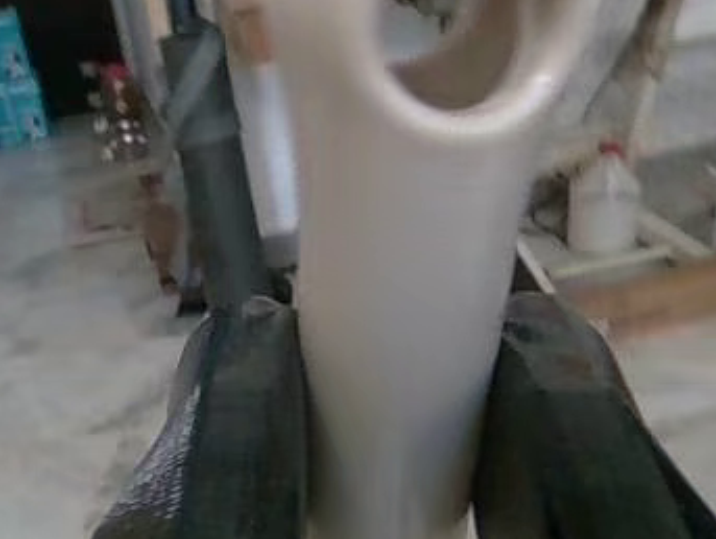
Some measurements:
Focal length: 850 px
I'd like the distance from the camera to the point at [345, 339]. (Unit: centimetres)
The camera is 7.7 cm from the point at [345, 339].
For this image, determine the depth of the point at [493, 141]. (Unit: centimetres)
Depth: 6.6 cm.
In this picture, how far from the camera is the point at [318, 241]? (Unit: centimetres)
Around 7.7 cm.
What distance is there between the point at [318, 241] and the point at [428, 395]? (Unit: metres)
approx 0.018 m
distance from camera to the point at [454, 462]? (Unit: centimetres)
8.8 cm, roughly.
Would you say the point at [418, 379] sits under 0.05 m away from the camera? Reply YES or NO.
NO
